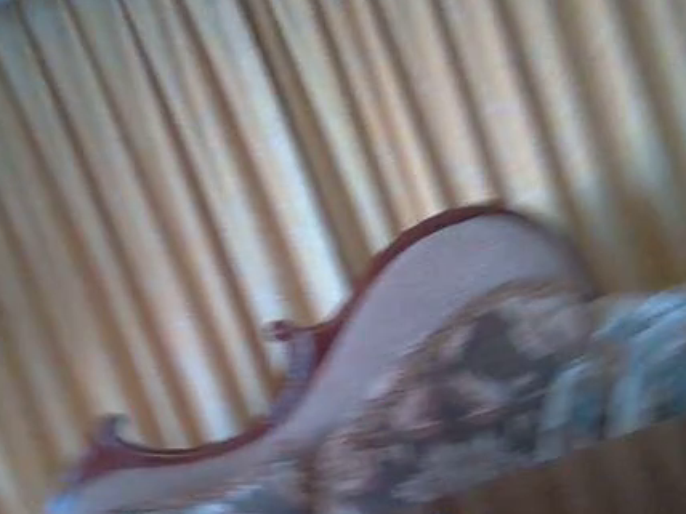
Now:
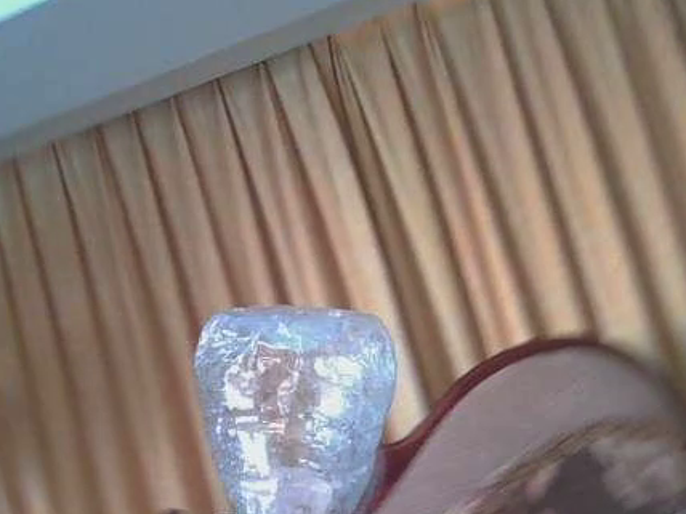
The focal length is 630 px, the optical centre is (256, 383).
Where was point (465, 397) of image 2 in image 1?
[382, 274]
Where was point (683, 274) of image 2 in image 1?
[583, 135]
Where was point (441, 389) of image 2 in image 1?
[360, 268]
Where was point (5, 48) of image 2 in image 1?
out of view
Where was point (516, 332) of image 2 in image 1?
[429, 206]
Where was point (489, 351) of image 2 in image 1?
[403, 227]
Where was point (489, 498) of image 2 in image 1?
[410, 366]
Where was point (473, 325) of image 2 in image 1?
[387, 203]
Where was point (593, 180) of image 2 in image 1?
[496, 43]
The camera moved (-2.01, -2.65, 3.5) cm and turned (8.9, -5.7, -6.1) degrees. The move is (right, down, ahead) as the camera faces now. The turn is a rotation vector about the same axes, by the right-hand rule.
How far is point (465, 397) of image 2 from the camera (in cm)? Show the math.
In image 1: (382, 274)
Lens distortion: small
Corrected for the turn = (382, 274) rotated by (-8.9, 5.7, 6.1) degrees = (453, 389)
Disparity in x = 453 - 465 = -12 px
Pixels from centre = 453 - 256 = 197 px
Depth = (focal length * move right - pixels from centre * move ahead) / disparity = (630 * (-2.01) - 197 * 3.5) / (-12) = (-1266.3 - 689.5) / (-12) = -1955.8 / (-12) = 163.0 cm
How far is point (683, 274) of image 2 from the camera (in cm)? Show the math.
In image 1: (583, 135)
Lens distortion: small
Corrected for the turn = (583, 135) rotated by (-8.9, 5.7, 6.1) degrees = (670, 270)
Disparity in x = 670 - 683 = -13 px
Pixels from centre = 670 - 256 = 414 px
Depth = (focal length * move right - pixels from centre * move ahead) / disparity = (630 * (-2.01) - 414 * 3.5) / (-13) = (-1266.3 - 1449) / (-13) = -2715.3 / (-13) = 208.9 cm
